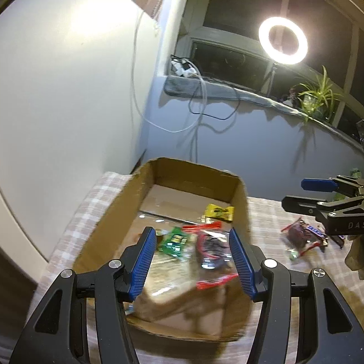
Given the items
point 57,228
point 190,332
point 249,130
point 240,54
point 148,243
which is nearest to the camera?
point 148,243

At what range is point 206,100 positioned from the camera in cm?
60.2

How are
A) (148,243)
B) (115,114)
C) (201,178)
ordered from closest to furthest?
(148,243) < (201,178) < (115,114)

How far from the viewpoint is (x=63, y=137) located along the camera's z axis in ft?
0.655

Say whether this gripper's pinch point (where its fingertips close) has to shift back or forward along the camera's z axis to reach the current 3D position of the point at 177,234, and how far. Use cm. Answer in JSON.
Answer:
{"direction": "forward", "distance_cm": 5.5}

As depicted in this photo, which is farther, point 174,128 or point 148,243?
point 174,128

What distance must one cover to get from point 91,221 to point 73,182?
0.072 meters

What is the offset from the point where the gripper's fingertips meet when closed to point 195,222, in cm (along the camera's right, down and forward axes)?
(1.4, 2.7, 14.3)

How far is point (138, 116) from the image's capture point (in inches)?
20.72

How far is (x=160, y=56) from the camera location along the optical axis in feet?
1.722

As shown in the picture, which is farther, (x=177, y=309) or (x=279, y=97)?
(x=279, y=97)

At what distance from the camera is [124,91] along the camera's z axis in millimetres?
368

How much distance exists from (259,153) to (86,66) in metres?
0.710

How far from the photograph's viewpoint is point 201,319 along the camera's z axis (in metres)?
0.149

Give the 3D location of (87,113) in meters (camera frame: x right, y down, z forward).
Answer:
(-0.162, -0.117, 0.247)

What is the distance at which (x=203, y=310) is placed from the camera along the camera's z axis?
0.517 ft

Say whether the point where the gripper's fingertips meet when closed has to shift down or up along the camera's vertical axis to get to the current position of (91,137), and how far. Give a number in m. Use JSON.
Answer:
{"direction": "up", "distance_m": 0.121}

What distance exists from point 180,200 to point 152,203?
2.01 inches

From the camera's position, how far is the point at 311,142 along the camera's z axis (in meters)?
0.631

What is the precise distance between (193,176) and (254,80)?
1.302m

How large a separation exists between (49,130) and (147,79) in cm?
44.0

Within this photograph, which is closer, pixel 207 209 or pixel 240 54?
pixel 207 209

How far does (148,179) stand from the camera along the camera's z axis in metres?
0.304

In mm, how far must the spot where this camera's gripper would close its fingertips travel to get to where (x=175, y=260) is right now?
68

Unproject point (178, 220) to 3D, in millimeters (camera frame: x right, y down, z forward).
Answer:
(-5, 61, 269)

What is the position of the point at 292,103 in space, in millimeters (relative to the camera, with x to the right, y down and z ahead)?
(865, -632, 1059)

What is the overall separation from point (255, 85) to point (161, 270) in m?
1.479
